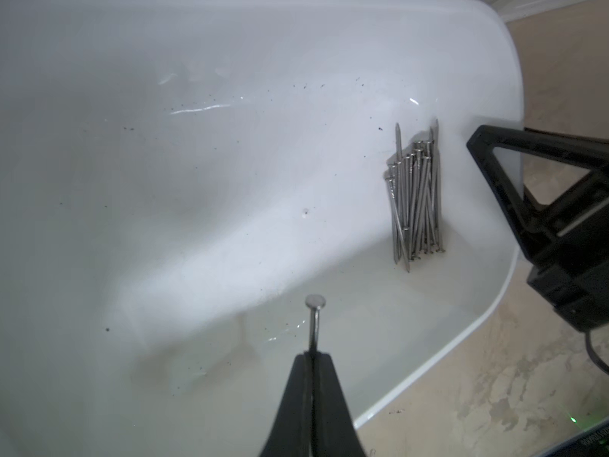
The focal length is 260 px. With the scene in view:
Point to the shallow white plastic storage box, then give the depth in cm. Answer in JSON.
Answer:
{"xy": [159, 139], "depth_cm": 16.9}

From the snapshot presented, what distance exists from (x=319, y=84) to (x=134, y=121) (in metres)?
0.121

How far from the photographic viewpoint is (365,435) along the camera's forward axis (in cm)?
25.2

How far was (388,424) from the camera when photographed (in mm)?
254

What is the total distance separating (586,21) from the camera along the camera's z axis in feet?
0.640

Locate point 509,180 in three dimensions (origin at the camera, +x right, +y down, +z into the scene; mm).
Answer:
(133, -29, 157)

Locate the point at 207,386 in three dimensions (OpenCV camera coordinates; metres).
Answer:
(-0.075, 0.115, 0.206)

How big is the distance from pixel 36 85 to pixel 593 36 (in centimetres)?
40.7

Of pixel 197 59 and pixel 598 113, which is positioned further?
pixel 598 113

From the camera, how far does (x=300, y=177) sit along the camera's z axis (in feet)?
0.616

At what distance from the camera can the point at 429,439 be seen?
26.7 cm

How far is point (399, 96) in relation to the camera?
0.184 m

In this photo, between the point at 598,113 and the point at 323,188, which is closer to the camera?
the point at 323,188

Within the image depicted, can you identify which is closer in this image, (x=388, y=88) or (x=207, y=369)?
(x=388, y=88)

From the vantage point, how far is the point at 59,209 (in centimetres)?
17.0

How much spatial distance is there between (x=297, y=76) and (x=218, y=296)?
0.519ft

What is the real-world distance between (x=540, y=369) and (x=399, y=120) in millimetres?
304

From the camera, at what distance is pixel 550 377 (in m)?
0.277
